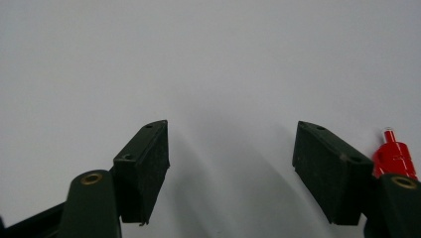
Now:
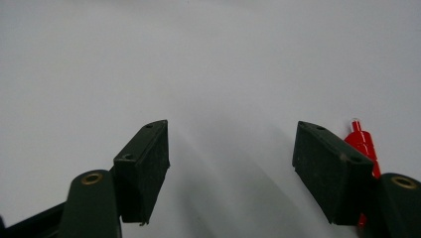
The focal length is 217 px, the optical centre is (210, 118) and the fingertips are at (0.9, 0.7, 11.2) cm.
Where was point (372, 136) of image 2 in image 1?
[409, 148]
